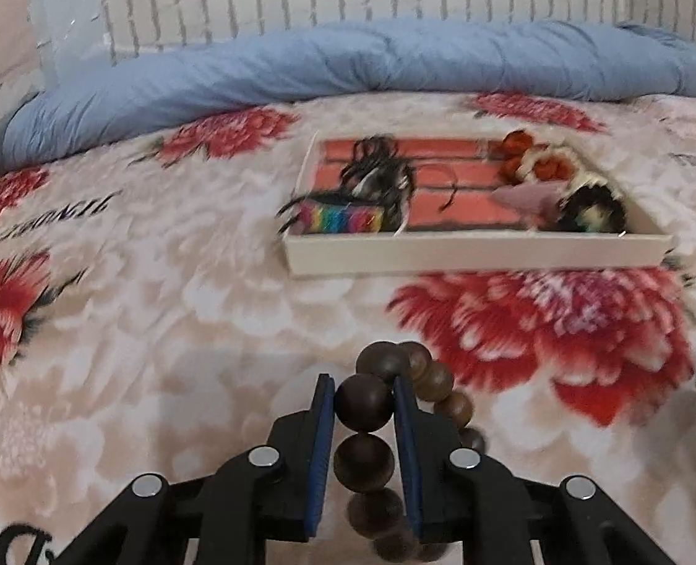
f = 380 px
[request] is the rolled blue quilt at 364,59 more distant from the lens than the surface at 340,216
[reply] yep
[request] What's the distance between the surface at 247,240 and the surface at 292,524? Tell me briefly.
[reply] About 28.2 cm apart.
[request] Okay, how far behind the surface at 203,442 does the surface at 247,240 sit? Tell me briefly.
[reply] The surface at 247,240 sits 13.9 cm further back.
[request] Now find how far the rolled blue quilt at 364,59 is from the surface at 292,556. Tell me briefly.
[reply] approx 78.4 cm
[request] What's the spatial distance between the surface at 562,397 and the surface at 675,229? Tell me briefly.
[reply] Looks like 29.7 cm.
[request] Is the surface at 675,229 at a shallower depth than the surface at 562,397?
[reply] nope
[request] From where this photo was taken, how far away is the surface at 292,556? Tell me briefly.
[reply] 13.6 cm or so.
